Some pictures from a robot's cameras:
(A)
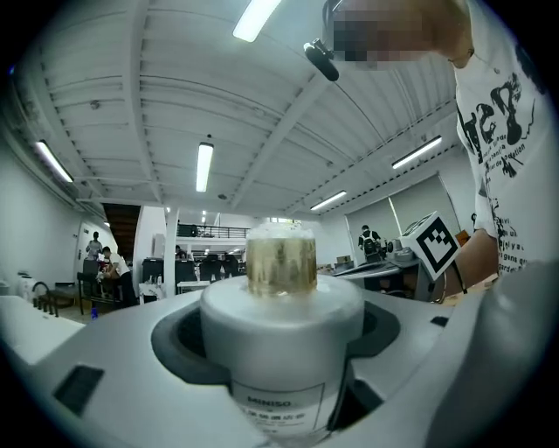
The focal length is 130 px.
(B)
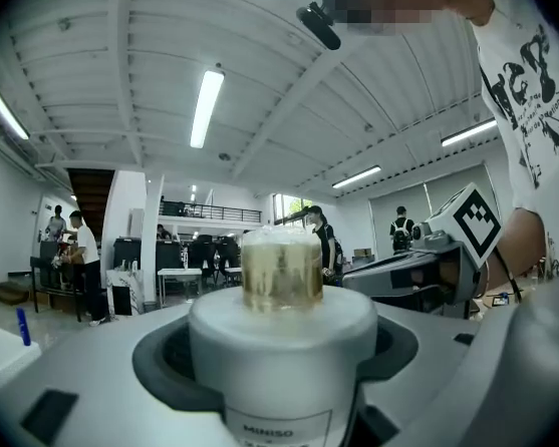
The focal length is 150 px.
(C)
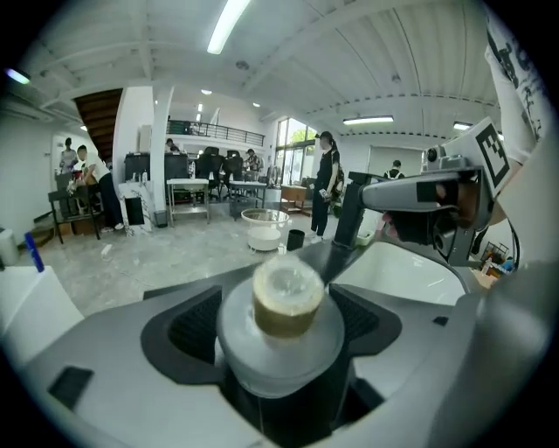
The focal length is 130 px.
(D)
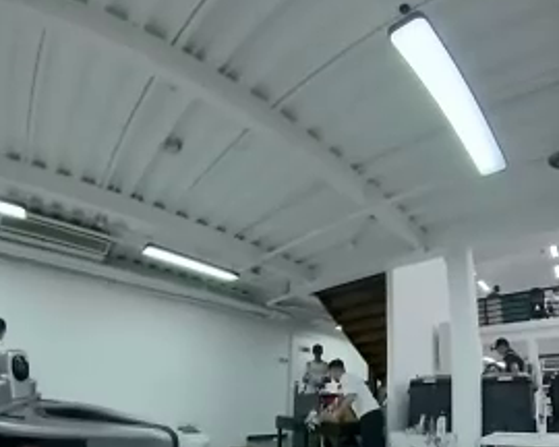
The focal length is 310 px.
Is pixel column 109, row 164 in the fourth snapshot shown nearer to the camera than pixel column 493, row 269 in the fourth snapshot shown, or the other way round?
pixel column 109, row 164 in the fourth snapshot shown
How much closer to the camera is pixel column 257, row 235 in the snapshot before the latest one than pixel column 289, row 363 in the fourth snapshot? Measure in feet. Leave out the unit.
13.2
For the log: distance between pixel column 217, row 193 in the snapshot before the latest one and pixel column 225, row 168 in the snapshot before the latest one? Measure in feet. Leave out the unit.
2.9
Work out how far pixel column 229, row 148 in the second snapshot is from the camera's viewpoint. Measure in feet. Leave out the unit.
8.9
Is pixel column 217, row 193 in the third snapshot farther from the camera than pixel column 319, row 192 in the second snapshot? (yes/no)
no
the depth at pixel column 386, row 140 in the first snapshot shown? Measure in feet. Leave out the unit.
6.8
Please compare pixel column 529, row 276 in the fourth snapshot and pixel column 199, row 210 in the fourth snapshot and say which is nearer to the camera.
pixel column 199, row 210 in the fourth snapshot
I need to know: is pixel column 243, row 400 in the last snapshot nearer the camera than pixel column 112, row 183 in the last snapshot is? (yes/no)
no
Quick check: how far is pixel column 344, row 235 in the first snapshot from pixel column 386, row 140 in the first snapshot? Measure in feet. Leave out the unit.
13.3
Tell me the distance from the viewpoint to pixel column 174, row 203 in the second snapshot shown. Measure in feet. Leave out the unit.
26.5
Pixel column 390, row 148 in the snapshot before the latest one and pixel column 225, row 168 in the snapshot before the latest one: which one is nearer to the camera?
pixel column 225, row 168 in the snapshot before the latest one
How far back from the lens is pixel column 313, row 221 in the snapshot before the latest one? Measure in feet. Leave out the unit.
7.7
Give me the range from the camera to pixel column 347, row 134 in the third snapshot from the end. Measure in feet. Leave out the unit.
8.1
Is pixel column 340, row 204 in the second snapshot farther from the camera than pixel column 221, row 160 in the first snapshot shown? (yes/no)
yes
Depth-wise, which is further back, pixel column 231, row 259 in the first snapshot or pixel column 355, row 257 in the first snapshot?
pixel column 355, row 257 in the first snapshot
